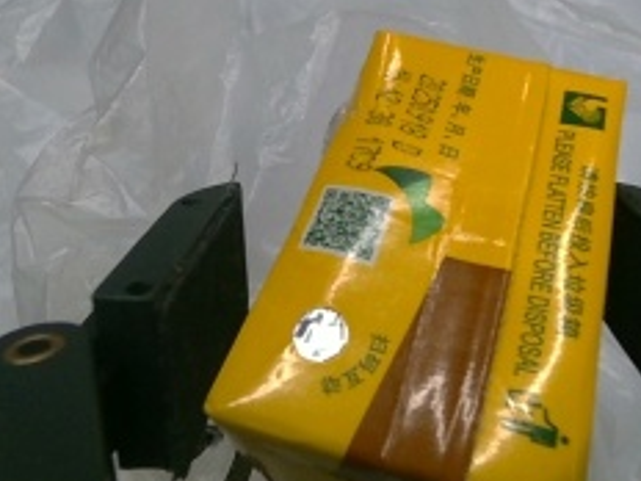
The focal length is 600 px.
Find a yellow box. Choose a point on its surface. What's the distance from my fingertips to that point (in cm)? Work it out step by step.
Where the fingertips would meet: pixel (413, 230), depth ≈ 11.4 cm
Yellow box: pixel (399, 396), depth ≈ 6.4 cm
Forward = object depth − fingertip depth = 6.4 − 11.4 = -5.0 cm
Right of the fingertips ≈ -0.6 cm
Down from the fingertips ≈ 1.4 cm
Total distance = √(forward² + right² + down²) = √((-5.0)² + (-0.6)² + 1.4²) = 5.2 cm
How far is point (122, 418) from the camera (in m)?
0.068
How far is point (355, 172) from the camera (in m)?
0.080
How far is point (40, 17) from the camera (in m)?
0.215
